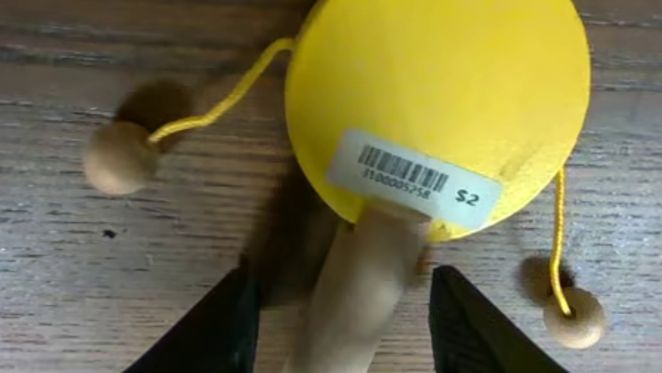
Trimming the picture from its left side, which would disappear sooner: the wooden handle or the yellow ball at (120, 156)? the yellow ball
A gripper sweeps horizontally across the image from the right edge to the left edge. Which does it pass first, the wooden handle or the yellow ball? the wooden handle
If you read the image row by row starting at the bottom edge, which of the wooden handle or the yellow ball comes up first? the wooden handle
